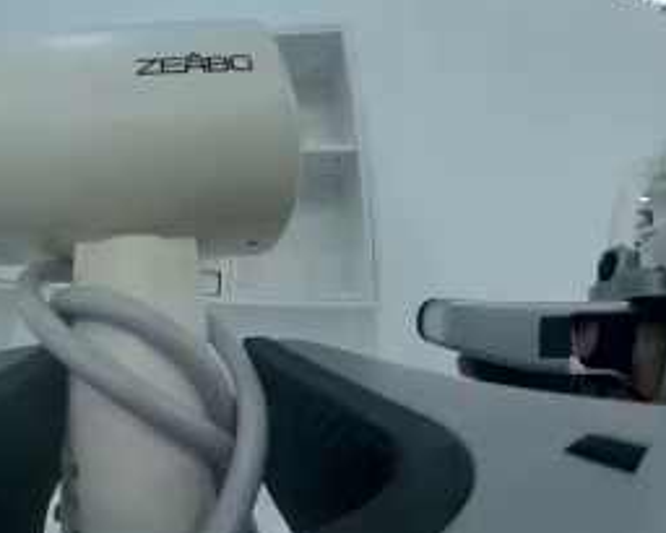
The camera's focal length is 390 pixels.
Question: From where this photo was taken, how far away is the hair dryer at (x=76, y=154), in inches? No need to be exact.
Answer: 3 in

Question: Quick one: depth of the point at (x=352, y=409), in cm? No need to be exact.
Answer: 9 cm

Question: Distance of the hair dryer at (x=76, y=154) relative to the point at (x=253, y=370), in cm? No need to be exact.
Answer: 8 cm

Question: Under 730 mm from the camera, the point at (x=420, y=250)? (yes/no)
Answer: no

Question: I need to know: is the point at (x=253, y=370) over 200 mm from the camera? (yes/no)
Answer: no

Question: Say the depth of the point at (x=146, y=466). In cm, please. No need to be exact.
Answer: 10 cm

